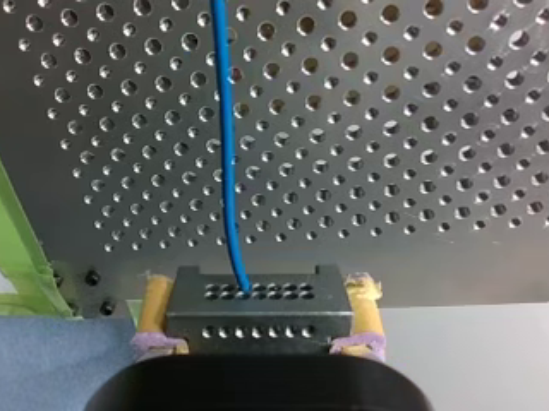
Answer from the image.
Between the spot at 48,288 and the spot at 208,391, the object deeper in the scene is the spot at 48,288.
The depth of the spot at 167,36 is 26.8 centimeters.
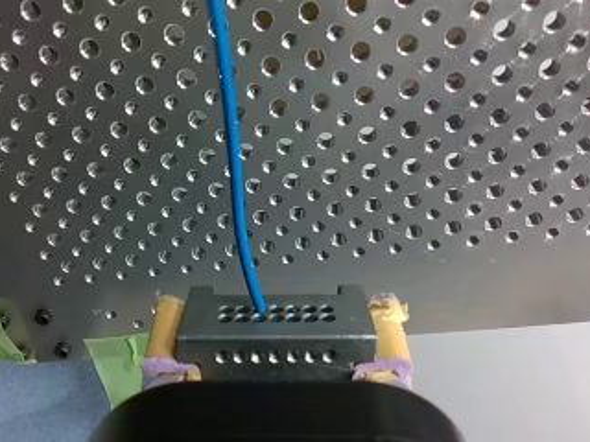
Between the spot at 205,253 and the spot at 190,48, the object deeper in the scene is the spot at 205,253.
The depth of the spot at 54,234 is 31.2 centimeters.
